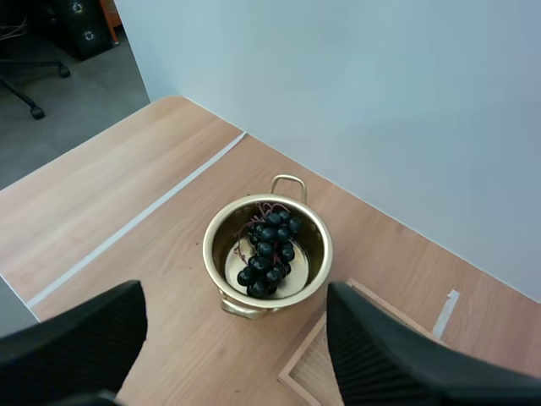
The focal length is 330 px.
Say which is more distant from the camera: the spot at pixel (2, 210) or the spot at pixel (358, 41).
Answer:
The spot at pixel (2, 210).
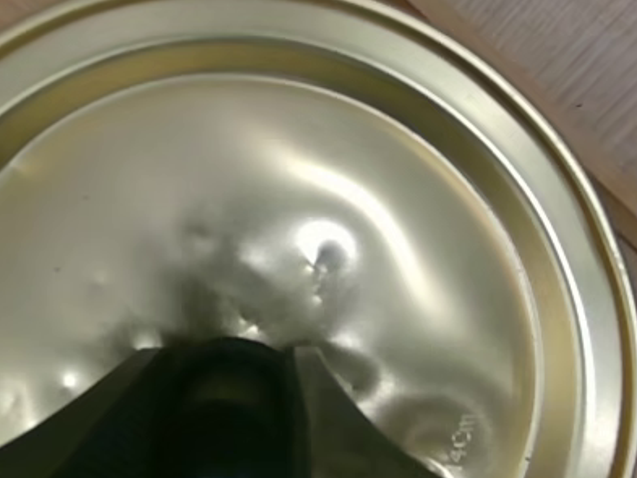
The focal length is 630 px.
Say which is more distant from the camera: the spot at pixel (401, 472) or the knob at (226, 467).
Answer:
The knob at (226, 467).
